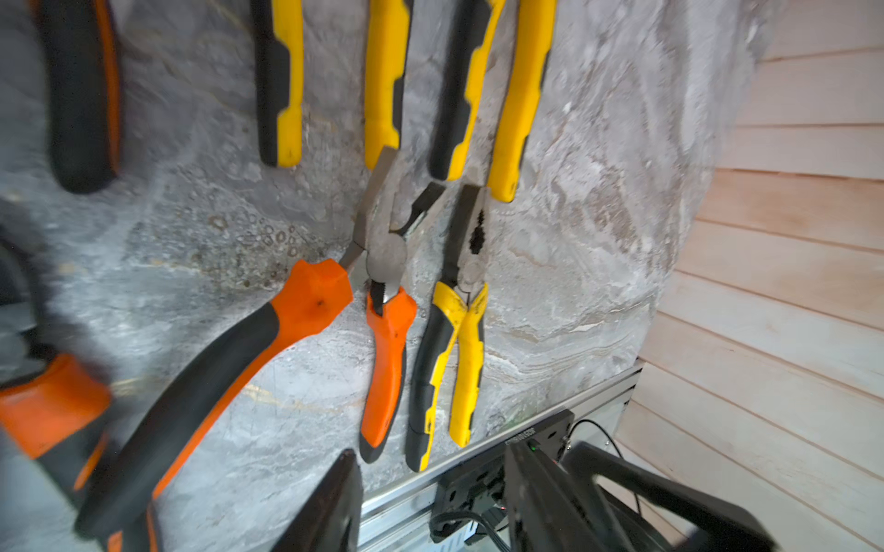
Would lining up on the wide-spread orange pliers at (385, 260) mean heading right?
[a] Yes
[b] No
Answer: [b]
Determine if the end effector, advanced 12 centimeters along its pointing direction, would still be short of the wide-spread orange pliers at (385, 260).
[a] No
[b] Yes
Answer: [a]
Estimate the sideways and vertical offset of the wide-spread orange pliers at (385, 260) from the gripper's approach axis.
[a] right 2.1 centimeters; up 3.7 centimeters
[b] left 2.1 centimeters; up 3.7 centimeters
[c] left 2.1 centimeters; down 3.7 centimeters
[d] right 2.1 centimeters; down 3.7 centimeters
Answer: [b]
